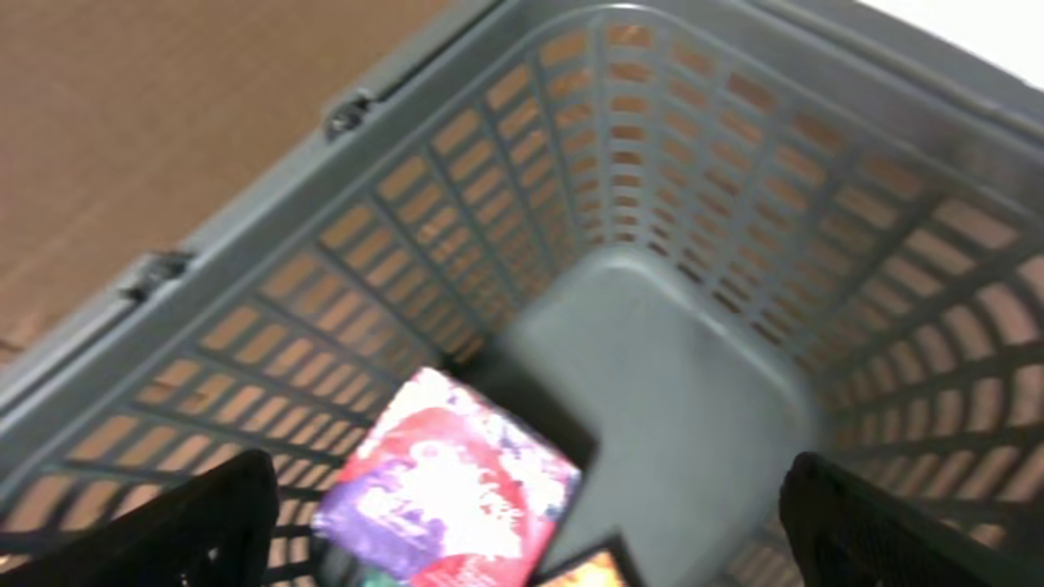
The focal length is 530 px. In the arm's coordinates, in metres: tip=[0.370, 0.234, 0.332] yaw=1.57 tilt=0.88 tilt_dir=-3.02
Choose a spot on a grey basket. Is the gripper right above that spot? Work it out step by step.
Grey basket: pixel (685, 180)
Spot straight below the gripper: (587, 517)
Error right in the image ≈ 0.074 m
Error up in the image ≈ 0.194 m
Image right, in the arm's axes = (cos(yaw), sin(yaw)) = (cos(1.57), sin(1.57)) = (0.001, 1.000)
Image up, in the arm's axes = (-sin(yaw), cos(yaw)) = (-1.000, 0.001)
Move = error right × image right + error up × image up = 0.074 × (0.001, 1.000) + 0.194 × (-1.000, 0.001) = (-0.194, 0.074) m
Target = tip + move = (0.370, 0.234) + (-0.194, 0.074) = (0.176, 0.308) m
Distance to move = √((-0.194)² + 0.074²) = 0.208 m
Lined up (within 0.02 m)? 0.208 ≥ 0.02, so no
